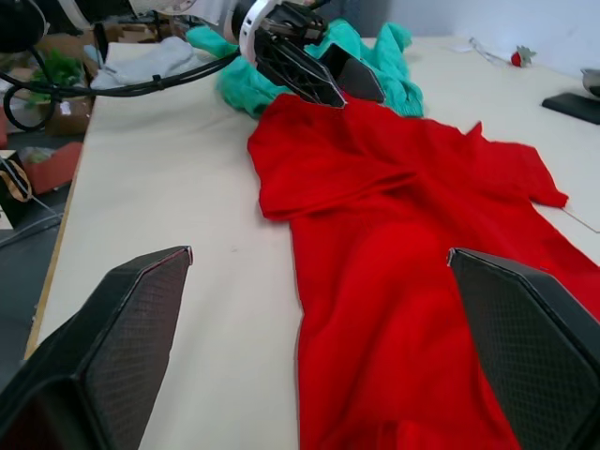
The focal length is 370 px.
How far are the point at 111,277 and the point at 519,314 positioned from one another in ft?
0.26

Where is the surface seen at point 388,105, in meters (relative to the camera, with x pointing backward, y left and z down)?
(-0.457, -0.107, -0.145)

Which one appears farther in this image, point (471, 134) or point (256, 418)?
point (471, 134)

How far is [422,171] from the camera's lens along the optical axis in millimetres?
307

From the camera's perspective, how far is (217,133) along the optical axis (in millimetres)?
388

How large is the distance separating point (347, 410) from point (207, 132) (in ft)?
1.03

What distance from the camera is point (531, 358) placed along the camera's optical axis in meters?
0.07

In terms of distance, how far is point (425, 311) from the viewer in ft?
0.67

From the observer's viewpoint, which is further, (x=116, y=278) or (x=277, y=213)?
(x=277, y=213)

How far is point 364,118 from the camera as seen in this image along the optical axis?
1.219 ft

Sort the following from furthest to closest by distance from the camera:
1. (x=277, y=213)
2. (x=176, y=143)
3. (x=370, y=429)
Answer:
(x=176, y=143)
(x=277, y=213)
(x=370, y=429)

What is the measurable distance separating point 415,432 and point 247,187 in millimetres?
222

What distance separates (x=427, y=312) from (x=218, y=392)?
117 mm

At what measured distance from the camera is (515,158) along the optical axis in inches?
14.58

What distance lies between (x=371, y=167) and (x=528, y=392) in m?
0.26

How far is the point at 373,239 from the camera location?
24.4 cm

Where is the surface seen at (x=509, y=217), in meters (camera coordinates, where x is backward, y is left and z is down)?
(-0.293, -0.166, -0.004)

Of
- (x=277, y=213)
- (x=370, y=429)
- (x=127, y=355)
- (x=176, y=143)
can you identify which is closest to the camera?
(x=127, y=355)

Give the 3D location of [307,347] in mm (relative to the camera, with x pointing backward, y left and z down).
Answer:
(-184, -3, 62)

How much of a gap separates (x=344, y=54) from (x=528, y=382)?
1.136 ft

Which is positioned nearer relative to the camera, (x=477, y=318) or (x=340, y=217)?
(x=477, y=318)

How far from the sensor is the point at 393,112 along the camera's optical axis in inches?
16.91

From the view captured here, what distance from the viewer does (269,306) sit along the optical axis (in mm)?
213
